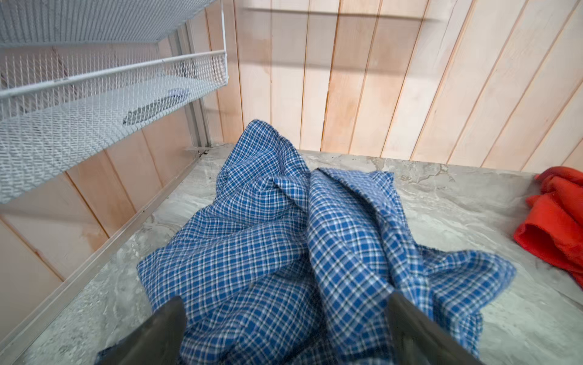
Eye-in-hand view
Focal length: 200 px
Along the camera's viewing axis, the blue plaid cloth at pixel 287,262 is 153 mm out.
